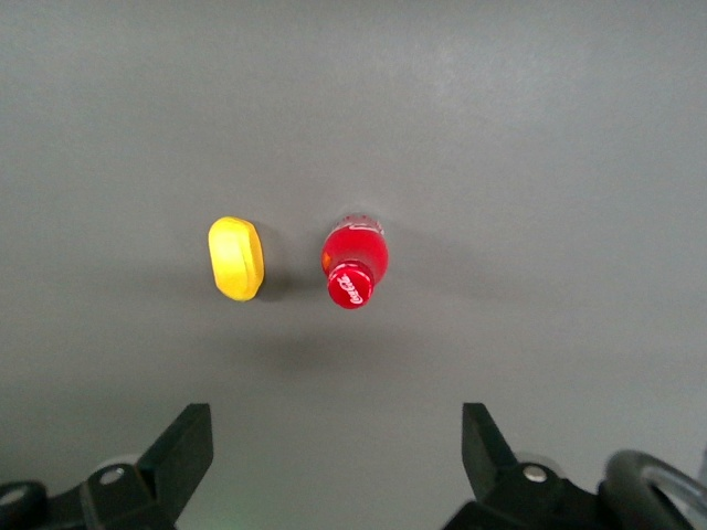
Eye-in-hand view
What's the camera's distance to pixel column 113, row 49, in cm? I'd estimate 38.9 centimeters.
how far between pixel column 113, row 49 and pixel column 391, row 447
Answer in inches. I get 19.4 inches.
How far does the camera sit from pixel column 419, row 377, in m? Roughly 0.461 meters.
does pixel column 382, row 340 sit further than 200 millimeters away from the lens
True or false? True
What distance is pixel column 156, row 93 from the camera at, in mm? 397 millimeters.
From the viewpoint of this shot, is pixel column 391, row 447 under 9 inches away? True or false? False
